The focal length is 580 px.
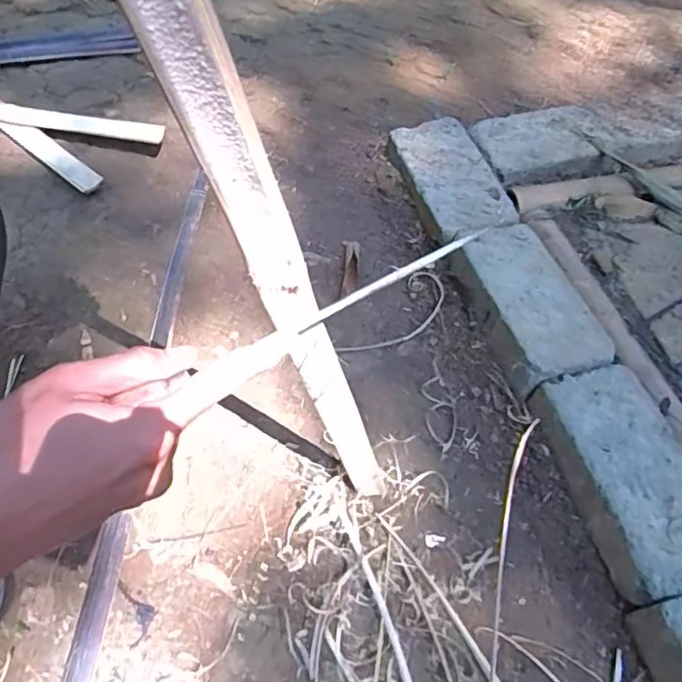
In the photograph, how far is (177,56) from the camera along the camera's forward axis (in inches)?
7.96

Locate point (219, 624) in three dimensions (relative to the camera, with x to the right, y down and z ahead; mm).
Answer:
(-111, 249, 552)

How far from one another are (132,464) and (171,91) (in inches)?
6.22

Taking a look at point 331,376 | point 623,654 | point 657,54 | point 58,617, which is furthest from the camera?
point 657,54

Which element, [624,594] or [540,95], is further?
[540,95]

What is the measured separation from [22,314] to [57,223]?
0.143 meters

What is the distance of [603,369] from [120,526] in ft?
1.689

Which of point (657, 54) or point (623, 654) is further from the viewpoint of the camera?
point (657, 54)

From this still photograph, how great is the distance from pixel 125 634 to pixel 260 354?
367 millimetres

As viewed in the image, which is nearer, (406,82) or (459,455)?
(459,455)

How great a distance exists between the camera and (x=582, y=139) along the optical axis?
846 millimetres

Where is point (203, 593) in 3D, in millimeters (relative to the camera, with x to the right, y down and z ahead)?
(-128, 228, 562)

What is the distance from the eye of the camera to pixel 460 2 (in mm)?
1214

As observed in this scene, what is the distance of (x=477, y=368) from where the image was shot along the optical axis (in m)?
0.700

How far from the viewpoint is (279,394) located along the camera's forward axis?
67.3cm

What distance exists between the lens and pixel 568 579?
1.997 ft

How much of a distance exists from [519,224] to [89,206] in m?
0.583

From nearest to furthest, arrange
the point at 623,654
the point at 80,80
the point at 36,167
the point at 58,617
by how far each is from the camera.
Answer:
the point at 58,617 → the point at 623,654 → the point at 36,167 → the point at 80,80

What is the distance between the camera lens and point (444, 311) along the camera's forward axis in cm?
74.2

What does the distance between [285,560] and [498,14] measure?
1.178 metres

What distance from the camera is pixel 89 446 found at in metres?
0.250

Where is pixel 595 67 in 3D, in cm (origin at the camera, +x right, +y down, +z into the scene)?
(49.7, -54.0, 112.1)

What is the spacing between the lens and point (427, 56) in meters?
1.068
